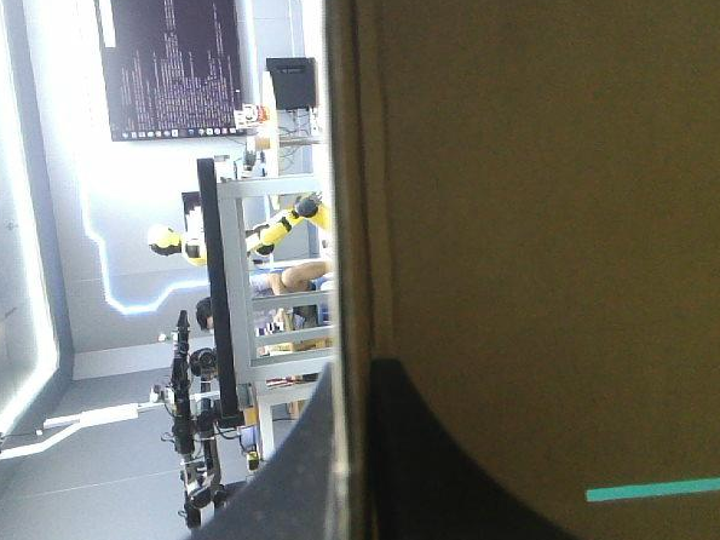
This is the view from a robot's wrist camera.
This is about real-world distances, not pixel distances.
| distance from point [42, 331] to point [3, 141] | 4.7 ft |
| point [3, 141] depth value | 13.8 ft |
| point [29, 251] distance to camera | 14.6 ft |
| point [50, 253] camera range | 15.2 ft |
